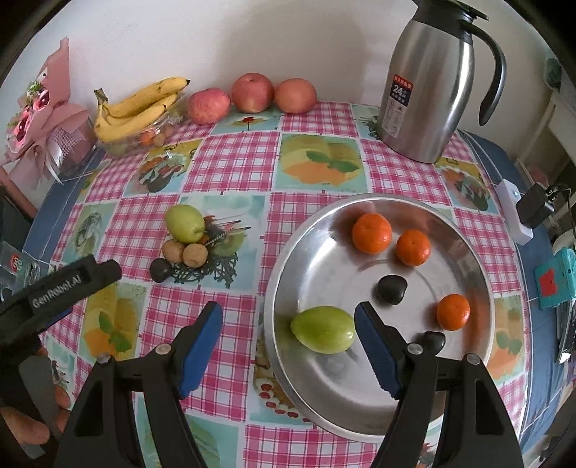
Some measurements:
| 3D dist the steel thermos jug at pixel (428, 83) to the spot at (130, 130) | 46.3 cm |
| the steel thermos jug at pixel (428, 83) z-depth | 17.6 cm |
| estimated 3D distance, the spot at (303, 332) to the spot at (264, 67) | 42.9 cm |
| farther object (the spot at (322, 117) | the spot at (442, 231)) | the spot at (322, 117) |
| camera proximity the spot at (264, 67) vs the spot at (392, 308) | the spot at (392, 308) |
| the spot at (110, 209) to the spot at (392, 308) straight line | 41.1 cm |
